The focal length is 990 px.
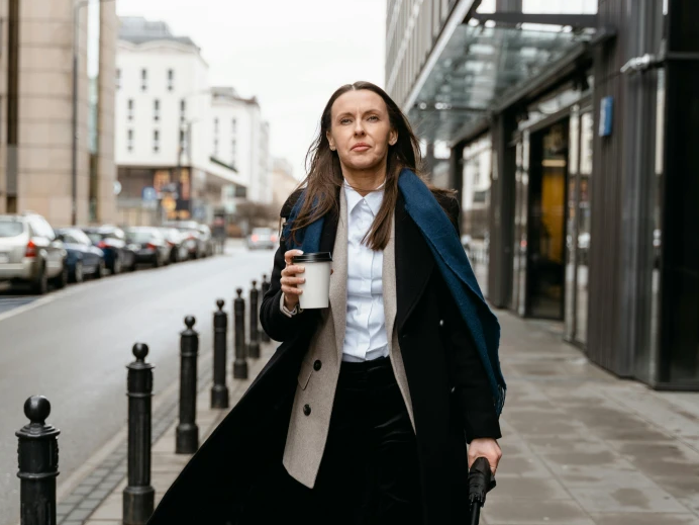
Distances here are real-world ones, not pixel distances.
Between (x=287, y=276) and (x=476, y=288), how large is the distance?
541mm

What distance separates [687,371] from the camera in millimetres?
9171

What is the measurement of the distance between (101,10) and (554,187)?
40124 mm

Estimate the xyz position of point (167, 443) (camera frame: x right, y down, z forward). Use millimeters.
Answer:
(-1285, 1274, 6964)

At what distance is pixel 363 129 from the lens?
2.89 meters

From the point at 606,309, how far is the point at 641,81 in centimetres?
237

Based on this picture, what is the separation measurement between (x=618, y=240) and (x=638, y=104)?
136 cm

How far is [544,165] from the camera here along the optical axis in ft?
51.9

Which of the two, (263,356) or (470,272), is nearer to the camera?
(470,272)

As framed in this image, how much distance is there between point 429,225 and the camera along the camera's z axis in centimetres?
282

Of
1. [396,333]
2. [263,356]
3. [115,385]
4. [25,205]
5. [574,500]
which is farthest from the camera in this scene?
[25,205]

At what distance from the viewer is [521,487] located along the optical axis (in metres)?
5.73

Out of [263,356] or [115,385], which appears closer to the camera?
[115,385]

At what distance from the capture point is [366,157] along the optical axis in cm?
289

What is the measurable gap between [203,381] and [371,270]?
738 cm

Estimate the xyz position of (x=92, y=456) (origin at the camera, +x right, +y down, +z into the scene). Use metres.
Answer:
(-1.75, 1.32, 6.71)

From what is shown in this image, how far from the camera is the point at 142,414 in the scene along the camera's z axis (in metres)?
5.09

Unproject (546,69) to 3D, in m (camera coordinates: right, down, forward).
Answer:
(2.67, -2.60, 13.36)

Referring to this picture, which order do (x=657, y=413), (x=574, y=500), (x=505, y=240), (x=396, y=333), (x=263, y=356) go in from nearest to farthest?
1. (x=396, y=333)
2. (x=574, y=500)
3. (x=657, y=413)
4. (x=263, y=356)
5. (x=505, y=240)

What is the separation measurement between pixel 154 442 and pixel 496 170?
12.3 metres

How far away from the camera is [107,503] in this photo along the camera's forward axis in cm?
547

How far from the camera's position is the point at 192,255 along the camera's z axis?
4434 cm

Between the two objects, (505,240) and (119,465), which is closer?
(119,465)
